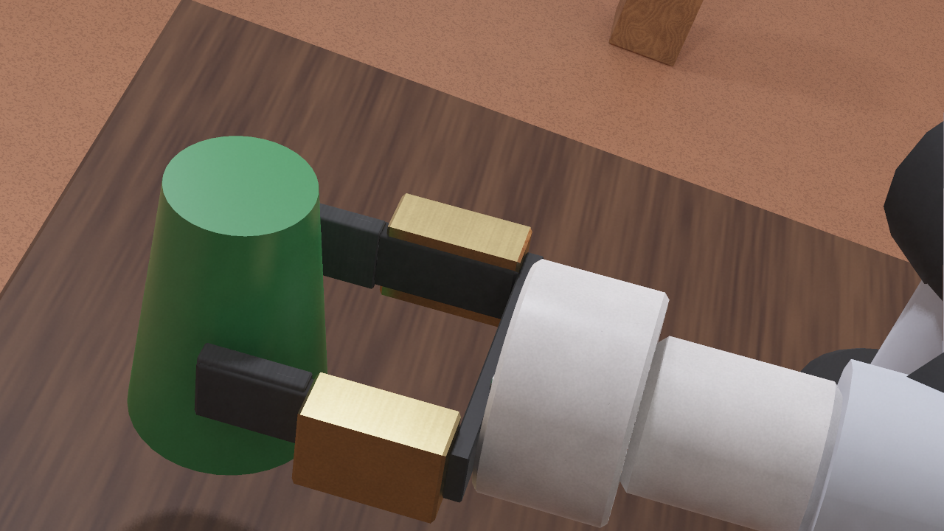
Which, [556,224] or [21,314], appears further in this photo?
[556,224]

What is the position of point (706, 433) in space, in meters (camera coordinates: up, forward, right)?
(-0.049, 0.539, 0.068)

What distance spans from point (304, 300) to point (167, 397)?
2.16 inches

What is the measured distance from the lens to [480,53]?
211.0 cm

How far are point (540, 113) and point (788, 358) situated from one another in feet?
4.08

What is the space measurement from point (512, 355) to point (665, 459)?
0.06 m

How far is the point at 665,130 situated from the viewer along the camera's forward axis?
2106 mm

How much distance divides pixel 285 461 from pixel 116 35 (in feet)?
4.58

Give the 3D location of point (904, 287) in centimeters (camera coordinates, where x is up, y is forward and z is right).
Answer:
(-1.1, 90.0, 20.9)

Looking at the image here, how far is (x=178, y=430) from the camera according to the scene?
58.0 centimetres

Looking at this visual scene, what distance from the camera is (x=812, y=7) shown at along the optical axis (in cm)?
244.4

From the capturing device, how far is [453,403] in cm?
74.0

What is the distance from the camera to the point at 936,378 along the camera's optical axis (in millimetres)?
549

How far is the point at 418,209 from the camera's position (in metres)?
0.60

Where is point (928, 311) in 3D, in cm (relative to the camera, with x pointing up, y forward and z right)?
(-1.8, 70.6, 17.3)

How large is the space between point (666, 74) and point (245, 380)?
1.71 meters

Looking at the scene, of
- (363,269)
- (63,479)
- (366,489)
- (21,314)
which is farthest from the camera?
(21,314)

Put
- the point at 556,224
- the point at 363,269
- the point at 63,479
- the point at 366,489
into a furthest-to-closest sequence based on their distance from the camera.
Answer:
the point at 556,224
the point at 63,479
the point at 363,269
the point at 366,489

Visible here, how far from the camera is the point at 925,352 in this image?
2.323 feet

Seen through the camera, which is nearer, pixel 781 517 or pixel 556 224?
pixel 781 517

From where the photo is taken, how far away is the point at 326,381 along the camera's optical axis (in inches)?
21.18

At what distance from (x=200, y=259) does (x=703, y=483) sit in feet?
0.53
